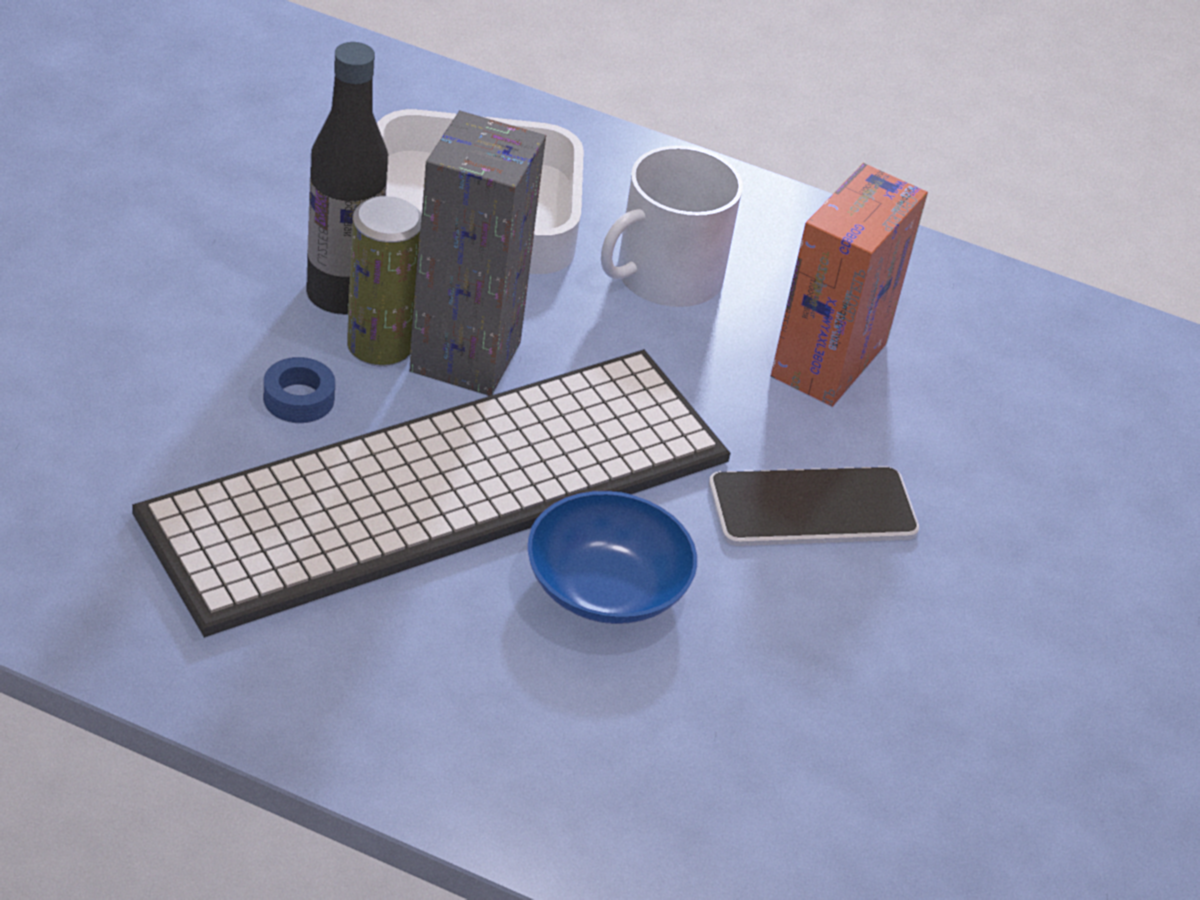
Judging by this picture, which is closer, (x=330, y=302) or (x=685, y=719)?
(x=685, y=719)

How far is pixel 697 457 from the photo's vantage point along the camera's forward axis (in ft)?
5.666

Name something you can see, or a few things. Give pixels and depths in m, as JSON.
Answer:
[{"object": "bottle", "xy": [343, 176], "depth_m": 1.723}, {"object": "bowl", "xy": [612, 556], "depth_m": 1.655}]

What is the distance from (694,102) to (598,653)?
2002mm

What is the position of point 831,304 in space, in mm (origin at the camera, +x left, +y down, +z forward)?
(-179, -112, 1747)

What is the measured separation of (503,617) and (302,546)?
5.97 inches

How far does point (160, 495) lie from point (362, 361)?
0.209 meters

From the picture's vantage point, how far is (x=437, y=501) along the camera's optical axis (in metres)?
1.657

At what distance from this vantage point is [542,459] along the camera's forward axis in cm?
170.4

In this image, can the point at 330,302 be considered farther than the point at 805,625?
Yes

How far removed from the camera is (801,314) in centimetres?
176.9

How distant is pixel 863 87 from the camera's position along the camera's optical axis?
3.553 m

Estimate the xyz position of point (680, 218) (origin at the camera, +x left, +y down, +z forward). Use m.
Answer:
(-0.064, -0.185, 1.811)

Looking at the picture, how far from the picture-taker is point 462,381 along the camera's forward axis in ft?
5.798

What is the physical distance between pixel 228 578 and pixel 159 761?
0.461 feet

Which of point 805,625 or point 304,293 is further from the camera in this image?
point 304,293

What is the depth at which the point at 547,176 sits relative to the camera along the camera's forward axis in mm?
1977

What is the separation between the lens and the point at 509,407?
173.8cm
